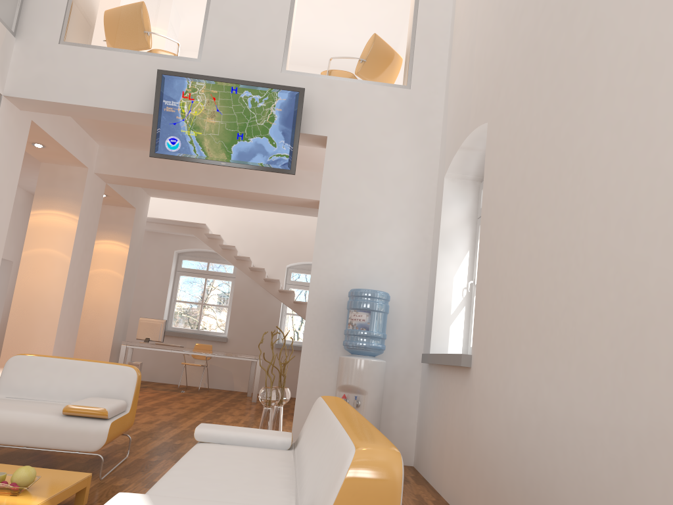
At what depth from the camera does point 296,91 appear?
18.0ft

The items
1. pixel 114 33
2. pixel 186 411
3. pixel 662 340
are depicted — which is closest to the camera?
pixel 662 340

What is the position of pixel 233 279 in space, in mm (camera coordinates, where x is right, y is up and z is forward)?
(-2144, -569, 12151)

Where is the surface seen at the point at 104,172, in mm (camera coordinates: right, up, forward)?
(-3203, 1101, 8034)

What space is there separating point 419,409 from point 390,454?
12.4 feet

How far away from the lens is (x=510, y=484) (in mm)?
2870

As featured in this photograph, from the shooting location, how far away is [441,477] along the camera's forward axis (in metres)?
4.20

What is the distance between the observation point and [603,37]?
8.01ft

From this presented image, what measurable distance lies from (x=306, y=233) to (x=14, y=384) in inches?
327

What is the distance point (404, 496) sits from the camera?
401cm

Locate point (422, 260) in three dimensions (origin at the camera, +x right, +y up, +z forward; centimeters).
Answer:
(82, -8, 555)

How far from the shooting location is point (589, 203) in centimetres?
238

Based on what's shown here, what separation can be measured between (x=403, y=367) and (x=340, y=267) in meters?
1.09

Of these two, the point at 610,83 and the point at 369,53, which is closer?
the point at 610,83

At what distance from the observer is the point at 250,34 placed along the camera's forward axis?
19.2ft

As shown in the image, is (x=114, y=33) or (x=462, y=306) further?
(x=114, y=33)

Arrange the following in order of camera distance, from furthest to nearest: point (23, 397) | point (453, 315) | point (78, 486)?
point (453, 315), point (23, 397), point (78, 486)

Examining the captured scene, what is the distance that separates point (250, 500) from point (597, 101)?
2.07 m

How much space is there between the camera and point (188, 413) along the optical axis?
7.19m

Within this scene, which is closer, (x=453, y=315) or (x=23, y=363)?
(x=23, y=363)

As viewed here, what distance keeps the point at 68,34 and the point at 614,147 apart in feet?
17.8

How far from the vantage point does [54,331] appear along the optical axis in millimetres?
7450

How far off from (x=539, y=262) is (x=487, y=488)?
130 cm
